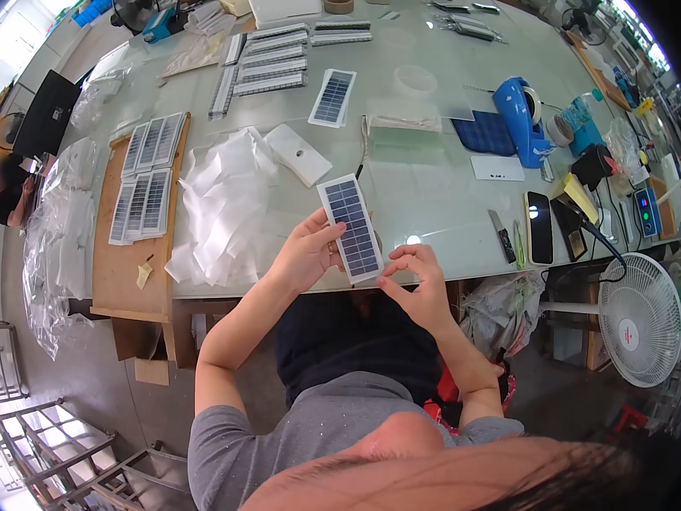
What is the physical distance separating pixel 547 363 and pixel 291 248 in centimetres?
177.2

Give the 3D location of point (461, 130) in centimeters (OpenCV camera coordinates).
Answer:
(27.7, -27.8, 49.6)

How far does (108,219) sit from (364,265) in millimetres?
635

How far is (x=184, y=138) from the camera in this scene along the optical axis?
49.2 cm

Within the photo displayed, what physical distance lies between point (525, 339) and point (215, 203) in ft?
3.80

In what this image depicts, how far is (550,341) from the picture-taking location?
3.826 feet

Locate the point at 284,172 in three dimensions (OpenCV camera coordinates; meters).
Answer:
(-0.107, -0.160, 0.482)

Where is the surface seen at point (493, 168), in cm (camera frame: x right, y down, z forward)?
(34.5, -19.2, 49.3)

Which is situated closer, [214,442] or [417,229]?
[214,442]

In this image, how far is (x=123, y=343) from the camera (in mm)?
857

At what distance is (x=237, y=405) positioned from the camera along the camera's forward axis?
281mm

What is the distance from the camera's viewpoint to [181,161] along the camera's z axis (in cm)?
48.4

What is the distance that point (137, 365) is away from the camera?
3.020 ft

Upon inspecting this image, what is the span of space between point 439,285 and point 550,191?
1.505ft

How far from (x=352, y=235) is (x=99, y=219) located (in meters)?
0.67

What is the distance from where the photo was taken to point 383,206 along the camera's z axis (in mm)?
484

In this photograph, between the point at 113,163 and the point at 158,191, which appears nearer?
the point at 158,191

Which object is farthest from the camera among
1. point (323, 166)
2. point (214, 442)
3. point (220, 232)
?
point (323, 166)

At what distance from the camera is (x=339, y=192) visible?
1.110 feet

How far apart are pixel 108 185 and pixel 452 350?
2.895 ft

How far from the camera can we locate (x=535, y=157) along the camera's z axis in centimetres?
46.4

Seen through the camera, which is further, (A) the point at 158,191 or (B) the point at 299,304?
(B) the point at 299,304

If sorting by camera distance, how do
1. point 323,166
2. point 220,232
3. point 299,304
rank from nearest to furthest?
point 220,232 < point 323,166 < point 299,304
